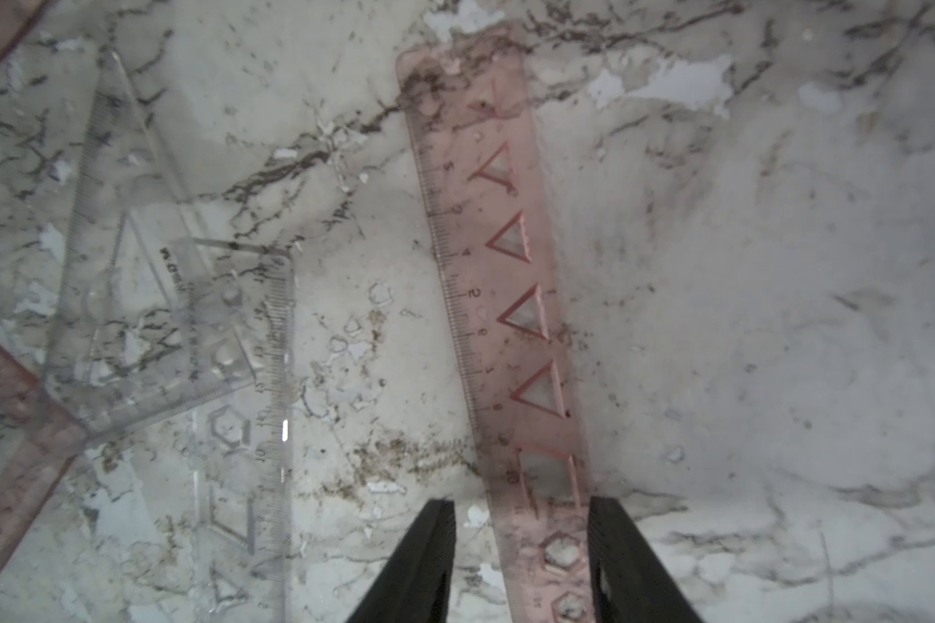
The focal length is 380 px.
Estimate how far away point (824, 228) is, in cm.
9.2
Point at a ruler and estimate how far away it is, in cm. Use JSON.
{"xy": [462, 82], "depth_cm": 9.1}
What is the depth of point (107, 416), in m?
0.115
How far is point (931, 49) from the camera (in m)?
0.084
